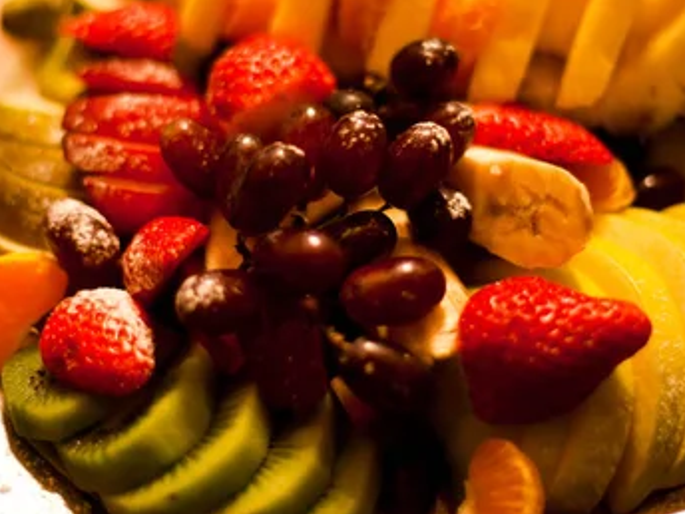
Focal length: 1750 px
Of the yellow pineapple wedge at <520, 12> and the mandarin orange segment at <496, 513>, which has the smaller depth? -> The mandarin orange segment
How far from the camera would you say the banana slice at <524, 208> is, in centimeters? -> 42.4 cm
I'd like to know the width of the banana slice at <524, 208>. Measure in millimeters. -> 25 mm
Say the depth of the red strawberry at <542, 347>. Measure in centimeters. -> 39.2 cm
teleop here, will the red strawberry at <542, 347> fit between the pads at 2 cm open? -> Nope
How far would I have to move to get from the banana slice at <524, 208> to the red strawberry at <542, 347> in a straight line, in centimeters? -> 4.4 cm
